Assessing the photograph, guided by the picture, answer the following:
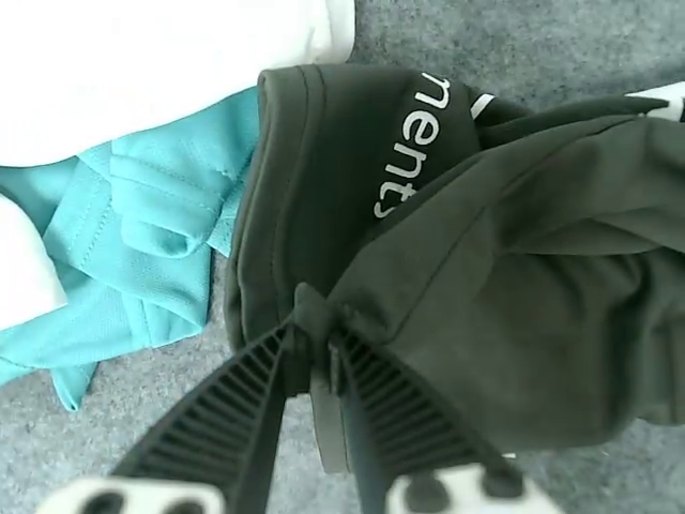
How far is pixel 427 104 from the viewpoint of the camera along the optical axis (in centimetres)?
17.5

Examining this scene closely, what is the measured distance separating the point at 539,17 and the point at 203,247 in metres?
0.167

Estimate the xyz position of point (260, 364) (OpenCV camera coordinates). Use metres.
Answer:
(-0.018, 0.024, 0.109)

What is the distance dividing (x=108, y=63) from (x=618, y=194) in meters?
0.174

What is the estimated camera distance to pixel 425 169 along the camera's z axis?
180 mm

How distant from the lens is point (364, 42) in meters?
0.202

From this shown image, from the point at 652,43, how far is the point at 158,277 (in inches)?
8.77

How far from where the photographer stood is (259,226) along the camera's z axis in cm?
15.2

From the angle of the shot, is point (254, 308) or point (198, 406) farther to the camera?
point (254, 308)

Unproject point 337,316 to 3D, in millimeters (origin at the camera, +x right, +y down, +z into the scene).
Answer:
(-1, 16, 131)

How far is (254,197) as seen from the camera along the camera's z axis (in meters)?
0.150

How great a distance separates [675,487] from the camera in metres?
0.213

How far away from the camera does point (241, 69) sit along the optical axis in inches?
6.10

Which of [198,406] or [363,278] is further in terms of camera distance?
[363,278]

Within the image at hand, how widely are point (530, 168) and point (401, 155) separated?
0.044 m

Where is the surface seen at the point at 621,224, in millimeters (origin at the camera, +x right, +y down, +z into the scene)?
(102, -13, 176)

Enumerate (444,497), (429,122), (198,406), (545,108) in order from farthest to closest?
1. (545,108)
2. (429,122)
3. (198,406)
4. (444,497)

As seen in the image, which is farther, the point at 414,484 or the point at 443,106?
the point at 443,106

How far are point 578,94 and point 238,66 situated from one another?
5.42 inches

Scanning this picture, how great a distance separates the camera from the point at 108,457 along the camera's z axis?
0.228m

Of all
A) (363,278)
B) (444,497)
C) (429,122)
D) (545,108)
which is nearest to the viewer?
(444,497)

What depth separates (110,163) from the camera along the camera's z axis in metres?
0.167
